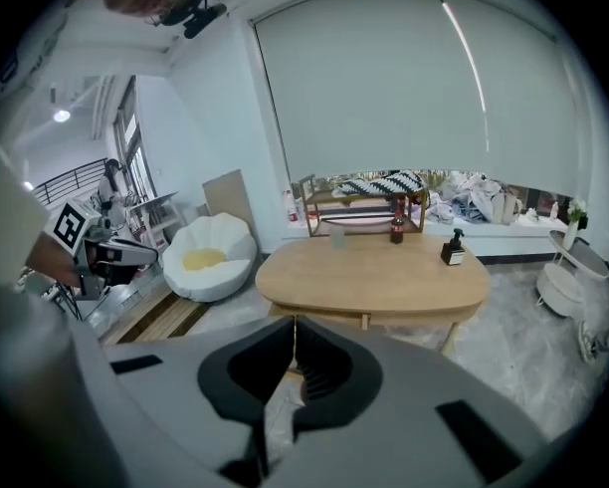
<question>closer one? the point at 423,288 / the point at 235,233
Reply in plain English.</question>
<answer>Looks like the point at 423,288.</answer>
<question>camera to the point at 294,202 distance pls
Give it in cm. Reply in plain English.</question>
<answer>Somewhere near 129 centimeters.</answer>
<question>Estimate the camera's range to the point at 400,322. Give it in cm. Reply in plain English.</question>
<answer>45 centimeters from the camera.</answer>
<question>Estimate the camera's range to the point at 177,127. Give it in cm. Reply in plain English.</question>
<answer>Somewhere near 117 centimeters.</answer>
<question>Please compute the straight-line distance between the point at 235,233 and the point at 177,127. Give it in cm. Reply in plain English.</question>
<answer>About 156 centimeters.</answer>
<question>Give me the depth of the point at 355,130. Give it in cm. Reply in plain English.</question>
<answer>Estimated at 96 centimeters.</answer>
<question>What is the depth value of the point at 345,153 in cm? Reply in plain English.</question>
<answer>Approximately 107 centimeters.</answer>
